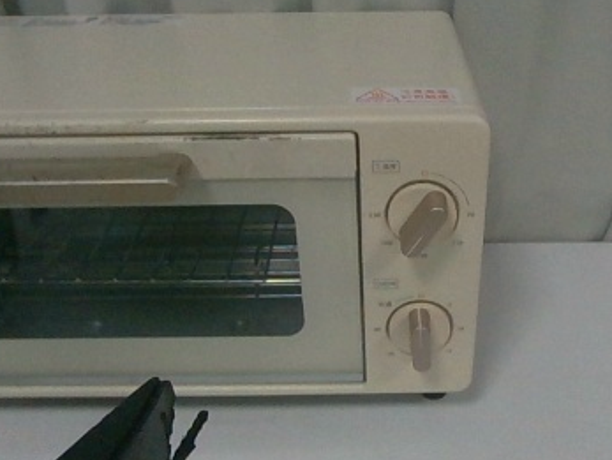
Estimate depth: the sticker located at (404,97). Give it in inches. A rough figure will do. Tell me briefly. In camera coordinates, the sticker located at (404,97) has a depth of 14 in.
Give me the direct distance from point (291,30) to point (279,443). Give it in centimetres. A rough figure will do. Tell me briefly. The actual distance between point (291,30) and point (279,443) is close to 26 cm.
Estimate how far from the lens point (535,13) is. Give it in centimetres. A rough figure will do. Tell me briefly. Measured from the camera, point (535,13) is 48 cm away.
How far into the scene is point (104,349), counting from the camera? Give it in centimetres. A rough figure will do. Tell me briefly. The distance between the lens and point (104,349) is 42 cm.
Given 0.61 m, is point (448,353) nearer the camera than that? yes
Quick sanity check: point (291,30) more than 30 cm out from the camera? yes
